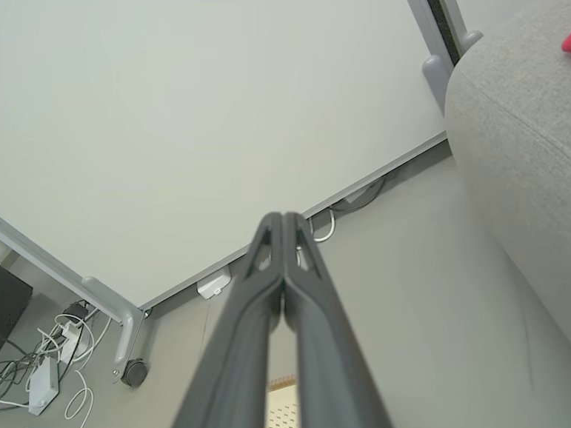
<question>Is the gap between the camera and pixel (52, 77) smaller than 40 centimetres? True or false?</question>
<answer>false</answer>
<question>How distant is pixel (141, 10) from pixel (52, 77)?</question>
<answer>approx. 21.2 centimetres</answer>
<question>which one is more distant pixel (415, 221) or pixel (146, 1)</question>
<answer>pixel (415, 221)</answer>
<question>Depth estimate for pixel (108, 197), please.</question>
<answer>approx. 80.8 centimetres</answer>
<question>What is the distance between pixel (414, 321) and pixel (528, 375), measured point to point?</question>
<answer>approx. 17.9 centimetres</answer>
<question>Tell me: pixel (141, 10) or pixel (528, 375), which is nearer the camera?</question>
<answer>pixel (528, 375)</answer>
